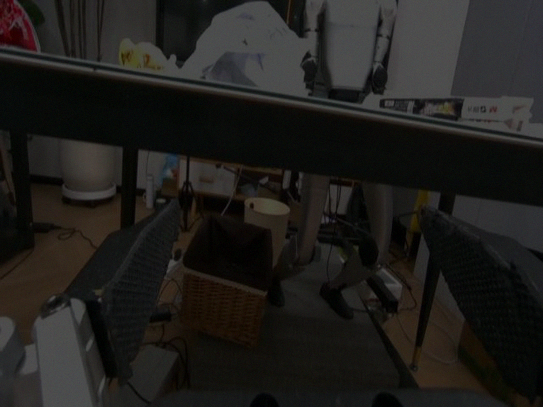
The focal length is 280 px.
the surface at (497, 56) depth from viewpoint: 1.5 m.
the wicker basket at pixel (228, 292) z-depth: 1.0 m.
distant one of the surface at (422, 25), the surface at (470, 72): The surface at (422, 25).
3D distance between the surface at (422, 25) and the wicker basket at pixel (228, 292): 2.6 m.
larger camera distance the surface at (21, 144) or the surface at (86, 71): The surface at (21, 144).
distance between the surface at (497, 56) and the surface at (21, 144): 2.6 m.
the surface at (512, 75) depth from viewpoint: 1.4 m.
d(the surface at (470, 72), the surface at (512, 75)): 0.3 m.
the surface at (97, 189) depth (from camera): 2.2 m.
